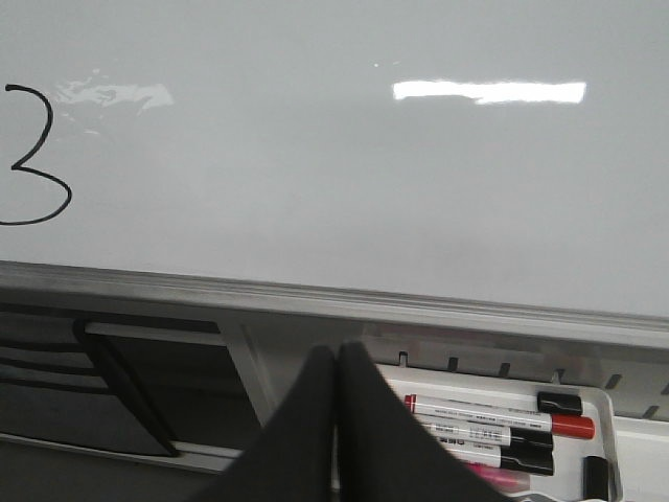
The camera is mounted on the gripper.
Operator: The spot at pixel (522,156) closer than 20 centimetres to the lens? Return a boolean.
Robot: false
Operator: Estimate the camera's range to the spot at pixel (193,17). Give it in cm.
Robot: ~28.7 centimetres
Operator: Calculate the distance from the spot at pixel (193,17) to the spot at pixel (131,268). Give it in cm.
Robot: ~16.2 centimetres
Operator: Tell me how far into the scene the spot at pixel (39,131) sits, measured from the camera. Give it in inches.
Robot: ~12.8 inches
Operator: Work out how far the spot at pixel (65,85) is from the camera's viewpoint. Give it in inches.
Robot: ~12.3 inches
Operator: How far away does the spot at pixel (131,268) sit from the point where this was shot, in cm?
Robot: ~33.9 centimetres
